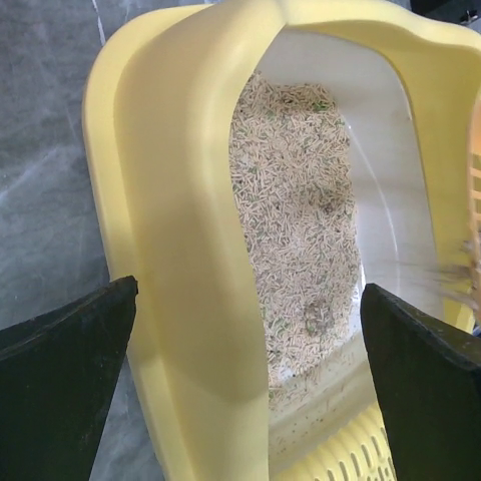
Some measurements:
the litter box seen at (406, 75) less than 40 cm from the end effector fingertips Yes.
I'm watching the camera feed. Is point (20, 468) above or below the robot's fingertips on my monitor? Below.
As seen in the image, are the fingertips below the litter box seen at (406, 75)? Yes.
